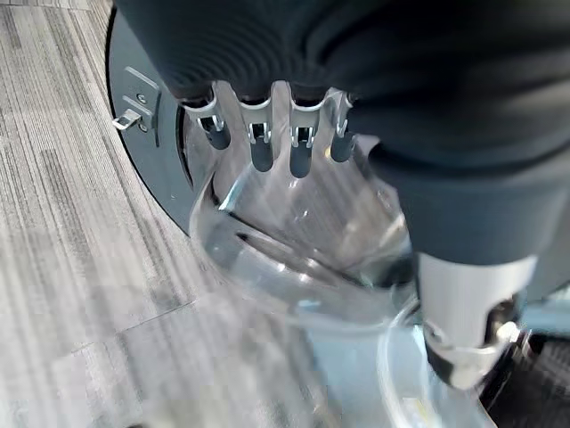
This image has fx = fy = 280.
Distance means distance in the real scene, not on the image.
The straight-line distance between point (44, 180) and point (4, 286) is 0.21 meters.
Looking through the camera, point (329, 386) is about 0.57 meters away.
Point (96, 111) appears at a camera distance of 0.65 meters.
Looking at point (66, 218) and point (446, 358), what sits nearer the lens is point (446, 358).
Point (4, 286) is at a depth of 0.45 meters.
